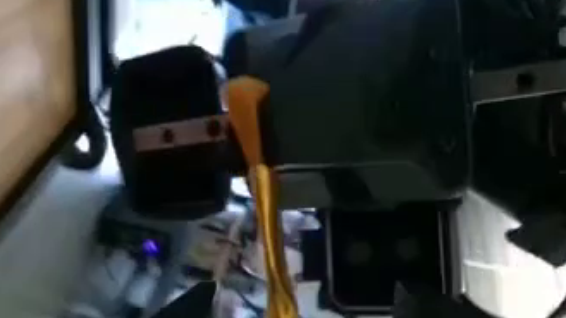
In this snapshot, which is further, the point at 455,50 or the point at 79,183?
the point at 79,183

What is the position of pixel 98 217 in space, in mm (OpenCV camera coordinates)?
(-1149, 366, 3446)

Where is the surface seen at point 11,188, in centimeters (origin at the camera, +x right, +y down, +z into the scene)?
(-26.3, 2.8, 53.3)

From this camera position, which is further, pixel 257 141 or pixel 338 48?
pixel 338 48

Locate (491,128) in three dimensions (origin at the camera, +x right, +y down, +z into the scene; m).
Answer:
(0.086, -0.012, 0.237)

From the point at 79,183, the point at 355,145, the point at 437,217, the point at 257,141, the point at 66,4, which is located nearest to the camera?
the point at 257,141

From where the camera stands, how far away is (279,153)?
0.126 m

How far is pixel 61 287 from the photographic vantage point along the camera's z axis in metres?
3.035

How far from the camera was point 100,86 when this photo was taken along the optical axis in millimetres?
658

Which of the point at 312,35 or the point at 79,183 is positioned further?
the point at 79,183

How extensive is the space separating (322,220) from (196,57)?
0.259 ft

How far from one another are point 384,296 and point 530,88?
9.0 centimetres

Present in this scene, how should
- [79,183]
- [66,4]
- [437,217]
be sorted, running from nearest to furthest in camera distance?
[437,217]
[66,4]
[79,183]

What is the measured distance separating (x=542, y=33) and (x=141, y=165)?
0.150m

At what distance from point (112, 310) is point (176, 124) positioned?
348.0 cm

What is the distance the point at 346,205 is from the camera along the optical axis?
0.201 meters

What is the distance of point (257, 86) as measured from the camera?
0.119 metres

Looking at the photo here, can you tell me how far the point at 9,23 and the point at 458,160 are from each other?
0.434 metres

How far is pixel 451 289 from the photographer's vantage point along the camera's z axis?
0.204 meters

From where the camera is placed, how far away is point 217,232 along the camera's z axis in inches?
157.80

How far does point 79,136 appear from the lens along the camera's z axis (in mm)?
644

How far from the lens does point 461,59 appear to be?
161 millimetres
